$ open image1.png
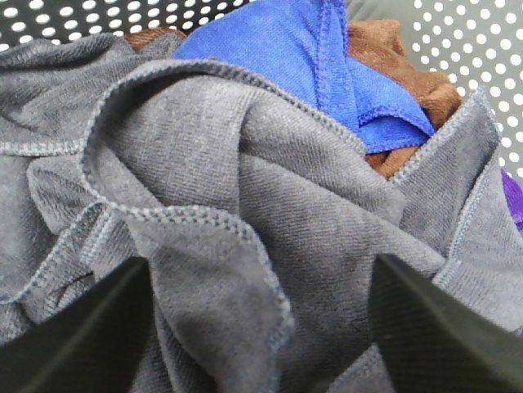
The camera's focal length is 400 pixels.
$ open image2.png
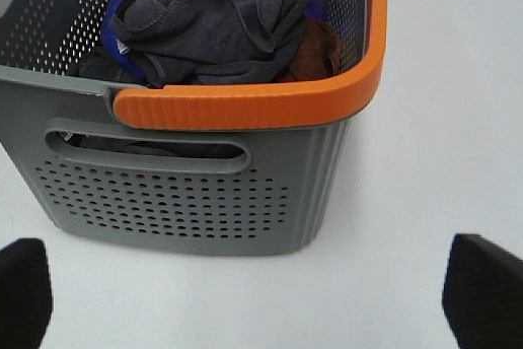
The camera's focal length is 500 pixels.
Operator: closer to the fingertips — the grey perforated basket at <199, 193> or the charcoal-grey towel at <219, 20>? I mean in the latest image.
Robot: the grey perforated basket
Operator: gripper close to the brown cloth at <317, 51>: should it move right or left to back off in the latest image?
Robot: left
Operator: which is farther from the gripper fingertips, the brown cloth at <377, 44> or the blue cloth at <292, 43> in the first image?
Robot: the brown cloth
